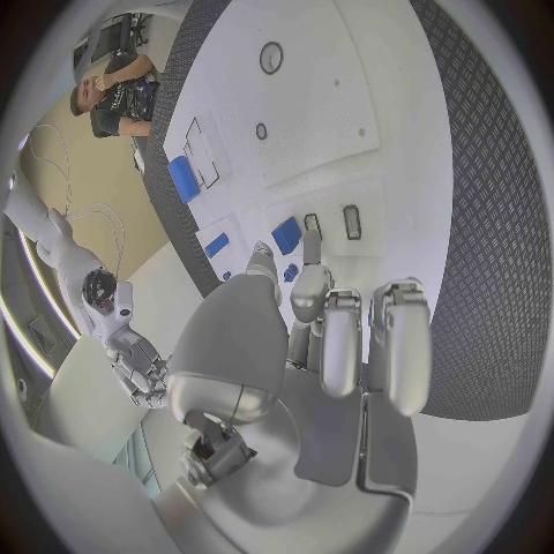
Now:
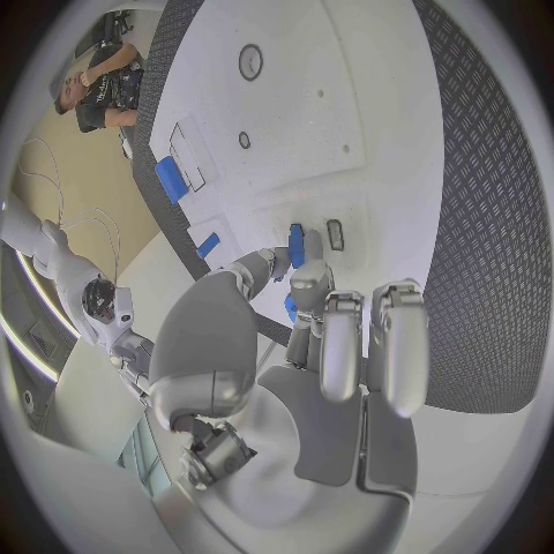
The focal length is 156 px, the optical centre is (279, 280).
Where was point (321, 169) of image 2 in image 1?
[337, 153]
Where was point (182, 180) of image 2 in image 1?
[195, 179]
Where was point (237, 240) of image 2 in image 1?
[246, 239]
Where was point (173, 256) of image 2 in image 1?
[179, 268]
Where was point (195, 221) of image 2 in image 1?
[205, 221]
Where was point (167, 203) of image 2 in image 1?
[178, 204]
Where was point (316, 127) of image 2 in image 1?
[333, 114]
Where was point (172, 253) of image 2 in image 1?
[178, 264]
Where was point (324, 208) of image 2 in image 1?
[340, 195]
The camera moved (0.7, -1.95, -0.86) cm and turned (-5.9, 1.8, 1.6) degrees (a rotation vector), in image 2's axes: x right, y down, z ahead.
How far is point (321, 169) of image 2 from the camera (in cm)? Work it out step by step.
Match in image 1: (337, 153)
Lens distortion: too large to triangulate
Depth ≈ 9.0 cm
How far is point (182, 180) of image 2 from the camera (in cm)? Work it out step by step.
Match in image 1: (195, 179)
Lens distortion: too large to triangulate
Depth ≈ 19.2 cm
